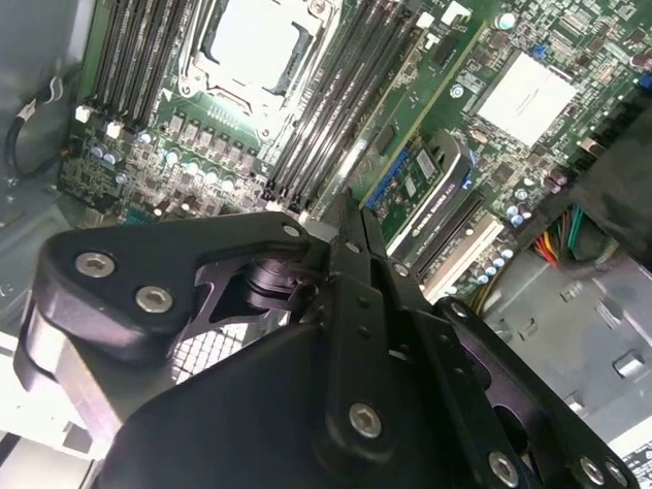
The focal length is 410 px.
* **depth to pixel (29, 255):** 225 millimeters
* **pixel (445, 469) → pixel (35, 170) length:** 287 millimeters
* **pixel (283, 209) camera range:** 284 millimeters
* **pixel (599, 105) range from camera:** 254 millimeters
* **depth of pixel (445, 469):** 70 millimeters
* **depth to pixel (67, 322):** 69 millimeters
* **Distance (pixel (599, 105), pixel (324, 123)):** 174 millimeters
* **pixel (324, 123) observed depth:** 265 millimeters
